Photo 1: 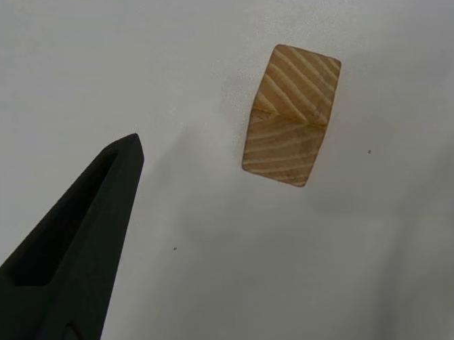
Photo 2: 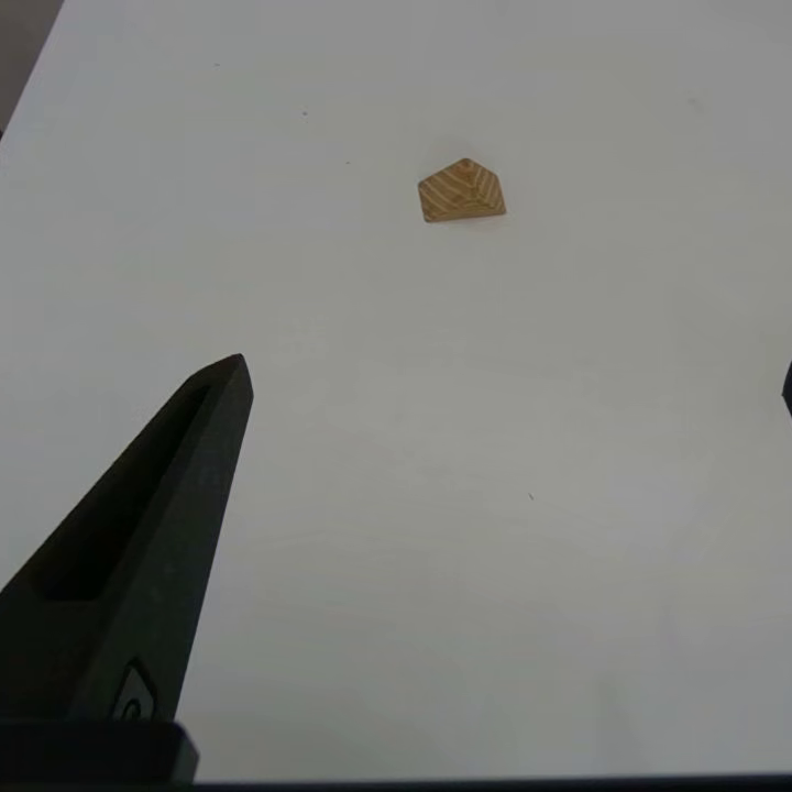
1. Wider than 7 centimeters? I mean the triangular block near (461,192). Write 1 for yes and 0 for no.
0
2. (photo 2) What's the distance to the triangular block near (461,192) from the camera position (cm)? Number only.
38.6
